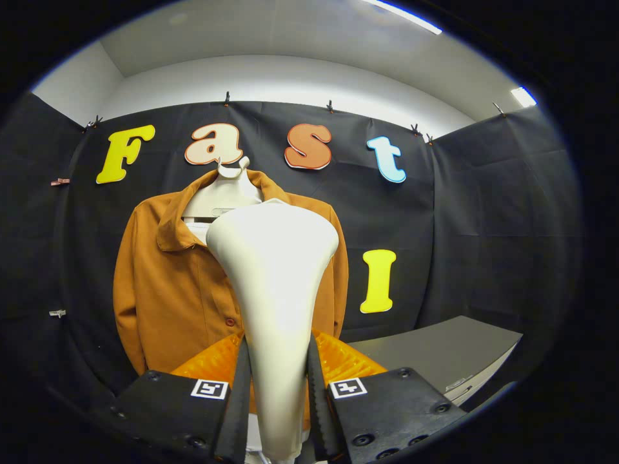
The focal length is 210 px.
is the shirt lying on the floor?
no, it's hanging up

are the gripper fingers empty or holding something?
holding something white

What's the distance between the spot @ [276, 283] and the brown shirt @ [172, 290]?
about 0.274 m

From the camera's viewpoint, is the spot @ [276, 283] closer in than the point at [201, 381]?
no

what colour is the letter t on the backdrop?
light blue

